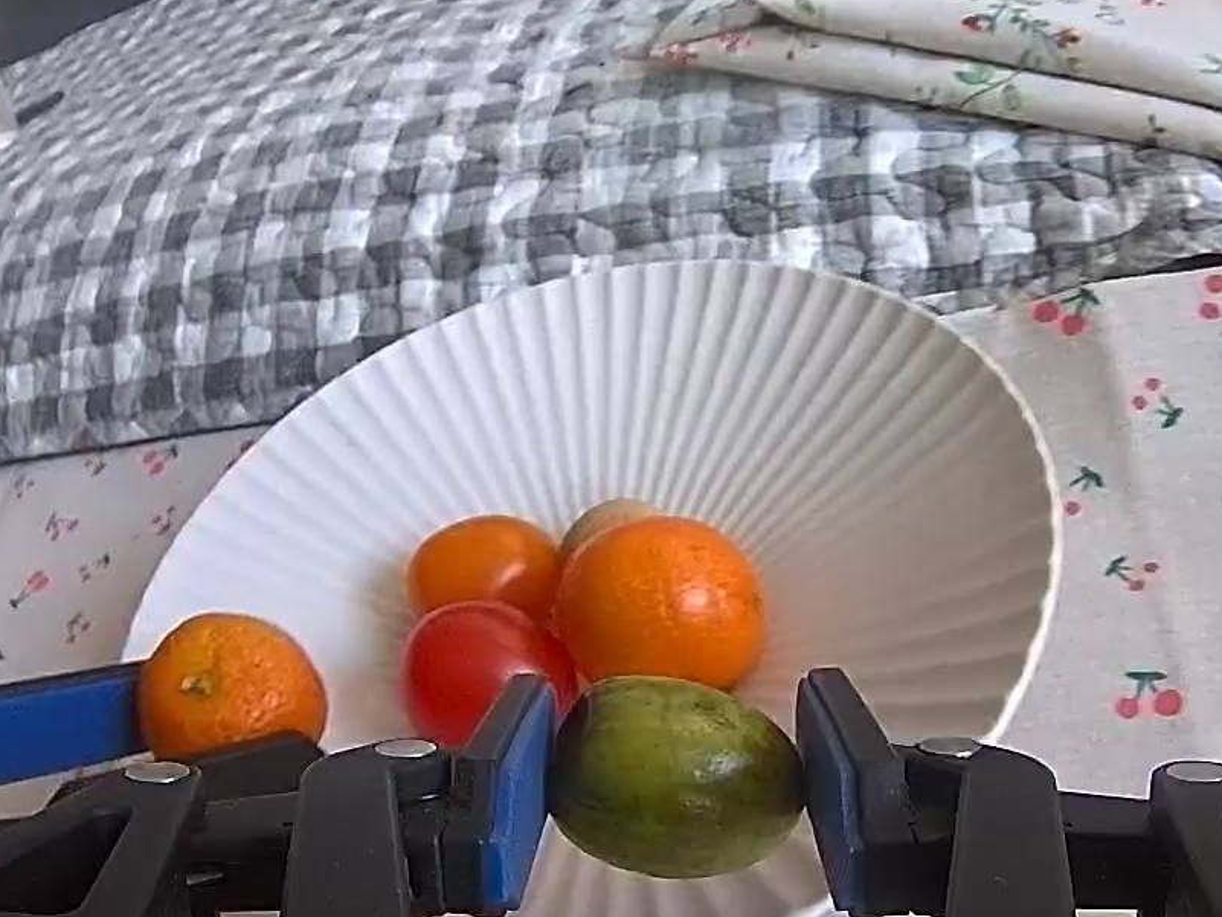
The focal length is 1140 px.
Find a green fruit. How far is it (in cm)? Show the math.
Position in the image: (675, 778)
Edge pixels: (658, 876), (697, 684)
Span in the image = √((697 − 658)² + (876 − 684)²) = 196 px
Real span ≈ 2.3 cm
Depth = focal length × real span ÷ span in the image = 1140 × 2.3 ÷ 196 = 13.4 cm
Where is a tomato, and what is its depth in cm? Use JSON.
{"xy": [463, 647], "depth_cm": 23.4}
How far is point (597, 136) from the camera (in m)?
0.378
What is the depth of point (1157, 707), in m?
0.219
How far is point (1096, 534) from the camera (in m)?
0.259
